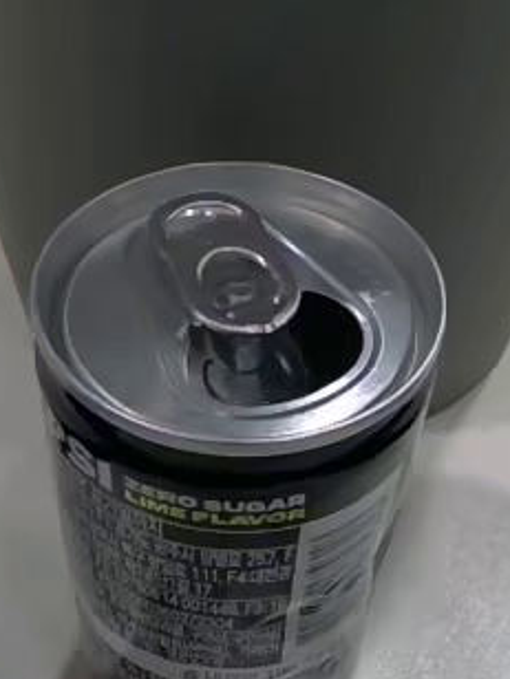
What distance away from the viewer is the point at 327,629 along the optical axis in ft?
0.422

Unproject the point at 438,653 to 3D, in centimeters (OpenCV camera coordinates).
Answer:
(3.8, 6.5, 18.8)

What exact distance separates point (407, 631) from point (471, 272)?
0.077 metres

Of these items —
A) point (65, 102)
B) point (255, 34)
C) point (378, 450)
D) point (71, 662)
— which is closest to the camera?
point (378, 450)

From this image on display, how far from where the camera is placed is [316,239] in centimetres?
11.9

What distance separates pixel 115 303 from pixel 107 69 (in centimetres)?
5.7

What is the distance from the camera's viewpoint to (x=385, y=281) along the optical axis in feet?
0.373

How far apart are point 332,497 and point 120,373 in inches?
1.11

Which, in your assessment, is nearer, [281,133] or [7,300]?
[281,133]

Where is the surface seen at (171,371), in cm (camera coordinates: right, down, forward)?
(-1.0, 0.4, 10.3)

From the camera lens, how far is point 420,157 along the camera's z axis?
0.507 ft

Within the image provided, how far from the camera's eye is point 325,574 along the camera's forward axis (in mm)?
116

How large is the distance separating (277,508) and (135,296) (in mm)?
31

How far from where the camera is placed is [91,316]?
107mm

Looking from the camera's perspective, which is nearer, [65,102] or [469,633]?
[65,102]

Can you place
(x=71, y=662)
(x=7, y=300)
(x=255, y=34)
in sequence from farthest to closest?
(x=7, y=300), (x=71, y=662), (x=255, y=34)

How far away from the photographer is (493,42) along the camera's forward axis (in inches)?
5.45

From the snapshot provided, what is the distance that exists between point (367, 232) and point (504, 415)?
0.129 metres

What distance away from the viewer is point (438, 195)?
16.4cm

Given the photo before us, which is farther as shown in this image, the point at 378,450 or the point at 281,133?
the point at 281,133

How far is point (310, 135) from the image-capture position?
14.8cm

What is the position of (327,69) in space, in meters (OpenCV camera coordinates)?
(0.012, -0.044, 0.138)

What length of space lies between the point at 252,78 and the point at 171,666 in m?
0.091
